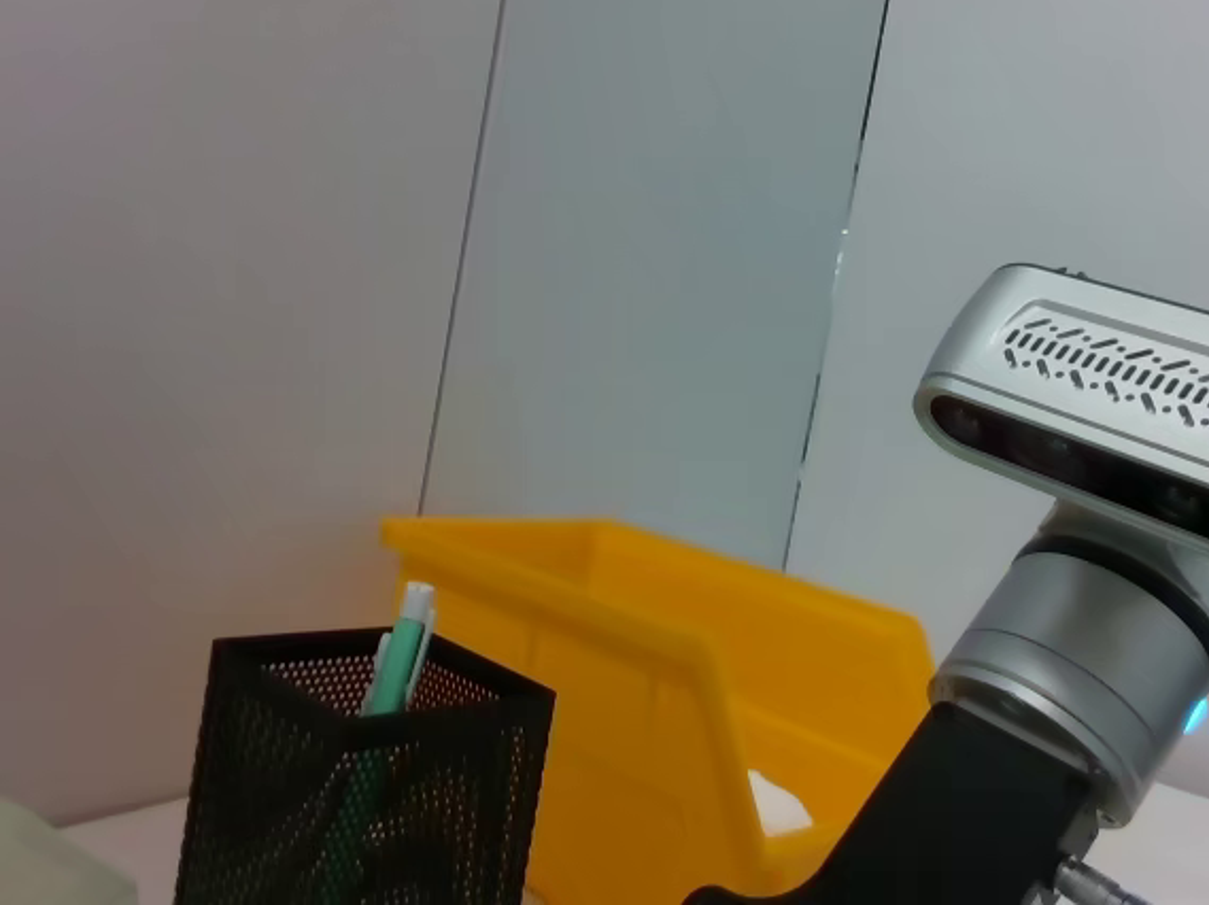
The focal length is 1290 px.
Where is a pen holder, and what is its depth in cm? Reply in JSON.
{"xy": [324, 804], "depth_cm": 33.4}
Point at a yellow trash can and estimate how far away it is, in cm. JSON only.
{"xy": [702, 670], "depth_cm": 43.8}
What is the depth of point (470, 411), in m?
0.637
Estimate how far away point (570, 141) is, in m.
0.666
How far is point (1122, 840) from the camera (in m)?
0.685
